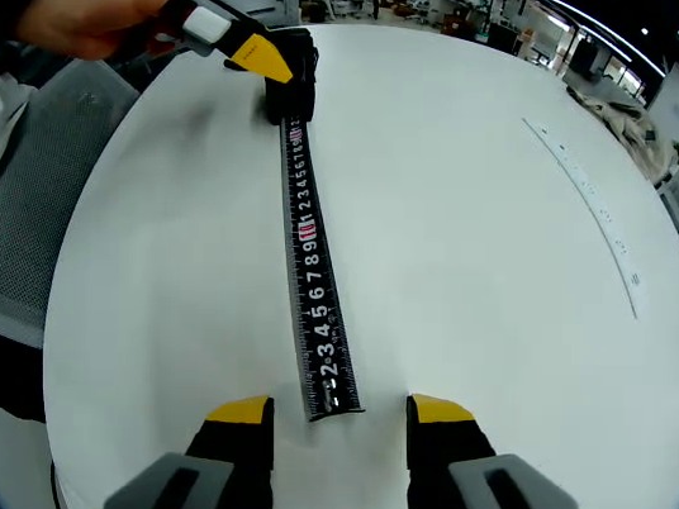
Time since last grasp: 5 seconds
Under 0.085 metres from the camera, the point near (294, 67)? Format: JSON
=> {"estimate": false}
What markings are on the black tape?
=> White numbers and tick marks, some red
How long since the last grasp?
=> 5 seconds
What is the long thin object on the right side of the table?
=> A white ruler-like strip
In this picture, how far from the camera is pixel (305, 210) in metres? Round it. Format: JSON
=> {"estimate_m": 0.17}
From where the camera stands, is pixel (176, 150) or the point near (313, 265) closer? Format: JSON
=> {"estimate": "point near (313, 265)"}
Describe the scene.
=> A black tape measure is pulled out across a white table, with a white strip lying off to the right. Gripper fingers with yellow tips show at the bottom, and a hand is near another yellow-tipped tool at the top left. An office-like room is visible in the background.
